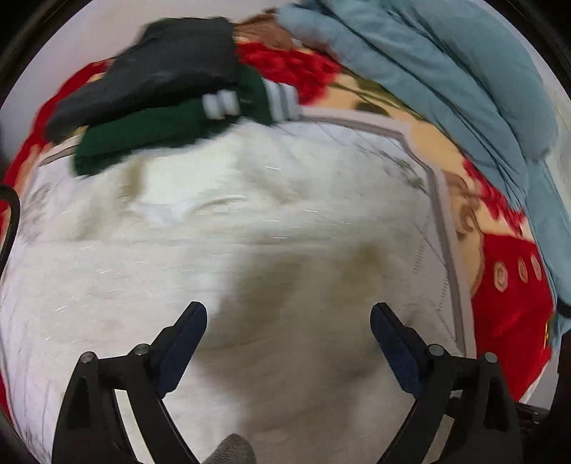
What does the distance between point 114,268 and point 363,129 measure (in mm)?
383

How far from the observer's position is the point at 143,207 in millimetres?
200

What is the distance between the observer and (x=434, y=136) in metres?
0.335

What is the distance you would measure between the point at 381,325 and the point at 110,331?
9.16 inches

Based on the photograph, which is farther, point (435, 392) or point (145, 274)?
point (145, 274)

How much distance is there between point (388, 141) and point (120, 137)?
0.386 metres

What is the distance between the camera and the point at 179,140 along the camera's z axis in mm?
225

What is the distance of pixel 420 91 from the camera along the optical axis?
32.6 cm

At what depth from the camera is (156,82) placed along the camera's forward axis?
0.170 m

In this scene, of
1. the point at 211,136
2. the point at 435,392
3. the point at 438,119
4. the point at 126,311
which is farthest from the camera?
the point at 438,119

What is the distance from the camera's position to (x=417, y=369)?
0.196 feet

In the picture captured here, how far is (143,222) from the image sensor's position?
19.5 centimetres

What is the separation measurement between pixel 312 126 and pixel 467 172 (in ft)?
1.110

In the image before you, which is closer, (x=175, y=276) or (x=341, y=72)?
(x=175, y=276)

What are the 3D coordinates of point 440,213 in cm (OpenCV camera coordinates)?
(22.0, -4.4, 25.0)

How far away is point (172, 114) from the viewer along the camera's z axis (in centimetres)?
20.4

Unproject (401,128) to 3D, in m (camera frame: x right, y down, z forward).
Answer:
(0.211, -0.212, 0.316)
